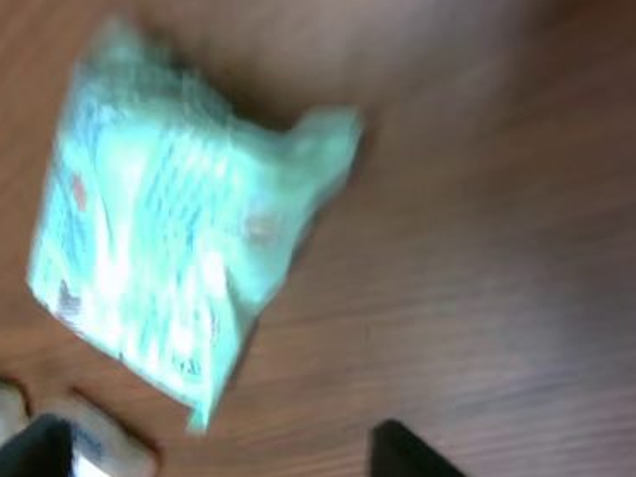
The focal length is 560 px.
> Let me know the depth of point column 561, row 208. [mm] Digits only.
142
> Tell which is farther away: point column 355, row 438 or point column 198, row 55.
point column 355, row 438
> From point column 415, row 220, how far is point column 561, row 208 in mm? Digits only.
34
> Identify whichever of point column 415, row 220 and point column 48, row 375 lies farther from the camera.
point column 48, row 375
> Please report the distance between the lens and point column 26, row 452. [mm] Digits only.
69
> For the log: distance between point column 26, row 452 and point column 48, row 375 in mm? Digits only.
179
